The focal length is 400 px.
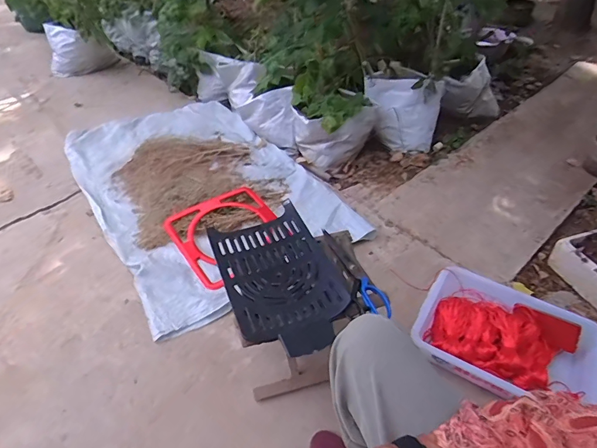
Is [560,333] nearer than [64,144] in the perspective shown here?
Yes

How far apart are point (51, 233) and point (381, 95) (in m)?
1.359

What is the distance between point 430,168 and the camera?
1.651 metres

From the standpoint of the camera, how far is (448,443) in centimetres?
38.8

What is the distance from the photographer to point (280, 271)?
3.030ft

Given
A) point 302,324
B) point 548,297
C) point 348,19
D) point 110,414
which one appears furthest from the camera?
point 348,19

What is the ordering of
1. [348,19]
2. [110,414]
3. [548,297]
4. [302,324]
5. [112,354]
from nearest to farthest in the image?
[302,324] < [110,414] < [112,354] < [548,297] < [348,19]

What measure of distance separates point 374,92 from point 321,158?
351mm

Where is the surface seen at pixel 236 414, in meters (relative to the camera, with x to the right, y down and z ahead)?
(-0.139, 0.434, 0.921)

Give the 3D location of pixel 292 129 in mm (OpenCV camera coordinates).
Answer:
(-24, -421, 1799)

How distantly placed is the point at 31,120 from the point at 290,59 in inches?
53.06

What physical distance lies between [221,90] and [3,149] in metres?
1.069

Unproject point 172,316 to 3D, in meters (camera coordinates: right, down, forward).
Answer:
(-0.349, 0.258, 1.134)

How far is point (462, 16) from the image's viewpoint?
2.123 meters

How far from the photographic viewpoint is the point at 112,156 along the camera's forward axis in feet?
5.853

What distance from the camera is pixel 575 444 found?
31.5 cm

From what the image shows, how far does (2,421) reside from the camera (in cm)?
94.4

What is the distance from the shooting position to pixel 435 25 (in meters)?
1.887

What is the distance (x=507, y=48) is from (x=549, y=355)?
1794mm

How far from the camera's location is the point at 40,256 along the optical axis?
1.351 meters

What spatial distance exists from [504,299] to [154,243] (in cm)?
109.1

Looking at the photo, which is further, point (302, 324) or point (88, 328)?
point (88, 328)

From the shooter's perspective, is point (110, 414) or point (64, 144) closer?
point (110, 414)
